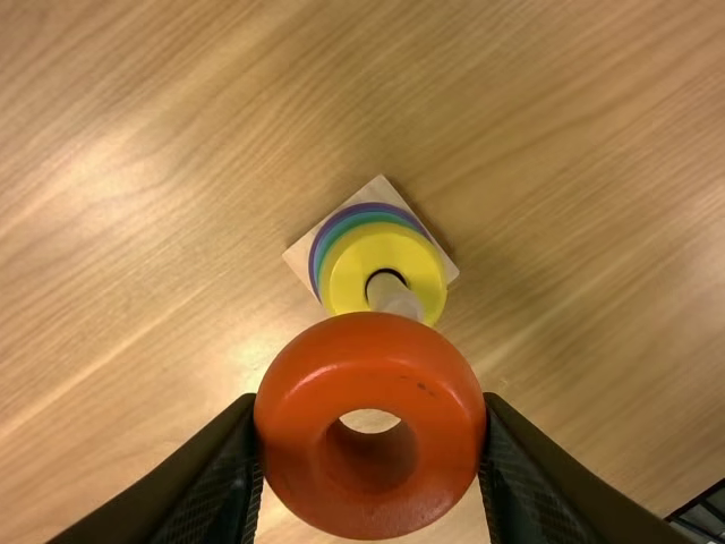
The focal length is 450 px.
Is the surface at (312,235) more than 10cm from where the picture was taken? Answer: yes
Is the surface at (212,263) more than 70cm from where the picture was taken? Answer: no
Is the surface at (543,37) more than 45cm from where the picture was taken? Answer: no
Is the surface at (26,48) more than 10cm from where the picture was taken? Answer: yes
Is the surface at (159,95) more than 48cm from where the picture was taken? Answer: no
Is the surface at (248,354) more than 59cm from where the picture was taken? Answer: no
